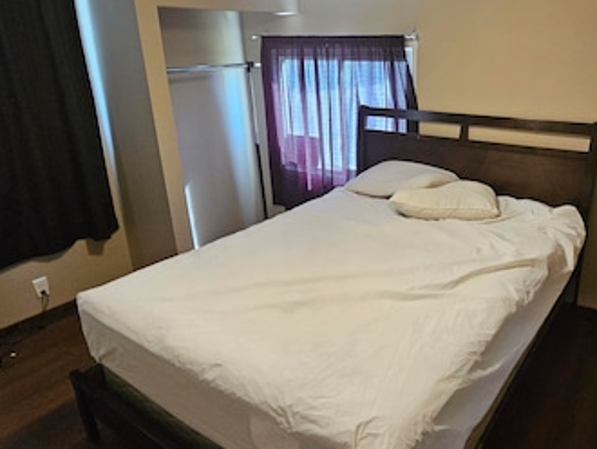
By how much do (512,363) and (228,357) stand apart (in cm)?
104

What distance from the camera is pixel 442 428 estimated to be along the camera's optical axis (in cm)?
129

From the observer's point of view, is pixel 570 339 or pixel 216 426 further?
pixel 570 339

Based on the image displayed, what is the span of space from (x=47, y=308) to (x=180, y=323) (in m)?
1.99

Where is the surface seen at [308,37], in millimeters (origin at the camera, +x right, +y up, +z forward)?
(107, 1417, 3558)

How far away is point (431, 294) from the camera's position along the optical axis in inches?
71.7

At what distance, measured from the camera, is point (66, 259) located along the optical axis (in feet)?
11.4

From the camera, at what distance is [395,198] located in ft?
8.96

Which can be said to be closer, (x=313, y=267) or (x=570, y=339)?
(x=313, y=267)

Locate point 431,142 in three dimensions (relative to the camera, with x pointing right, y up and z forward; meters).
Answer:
(0.93, 0.57, 3.11)

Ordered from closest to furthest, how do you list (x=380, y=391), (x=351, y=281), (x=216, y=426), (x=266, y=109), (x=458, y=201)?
(x=380, y=391)
(x=216, y=426)
(x=351, y=281)
(x=458, y=201)
(x=266, y=109)

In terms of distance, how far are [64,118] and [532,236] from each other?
286 cm

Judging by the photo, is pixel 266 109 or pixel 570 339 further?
pixel 266 109

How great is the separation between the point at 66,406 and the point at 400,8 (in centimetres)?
299

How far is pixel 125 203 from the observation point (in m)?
3.63

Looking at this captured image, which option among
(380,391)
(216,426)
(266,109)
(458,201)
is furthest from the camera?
(266,109)

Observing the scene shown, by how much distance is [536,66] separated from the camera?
2.55 metres

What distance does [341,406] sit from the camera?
133 cm

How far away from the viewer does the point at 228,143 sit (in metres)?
4.15

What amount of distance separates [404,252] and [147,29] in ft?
6.46

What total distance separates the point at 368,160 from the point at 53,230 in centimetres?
210

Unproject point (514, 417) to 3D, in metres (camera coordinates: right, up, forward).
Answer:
(1.01, -0.89, 2.06)

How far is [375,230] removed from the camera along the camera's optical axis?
2.53 m
